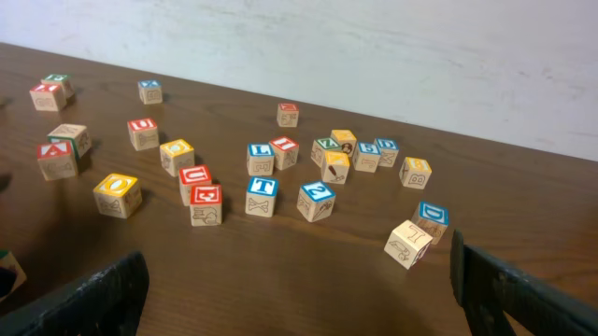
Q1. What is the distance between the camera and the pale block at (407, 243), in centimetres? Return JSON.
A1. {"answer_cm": 29.1}

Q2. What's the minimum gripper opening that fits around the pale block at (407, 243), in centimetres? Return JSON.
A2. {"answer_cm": 3.7}

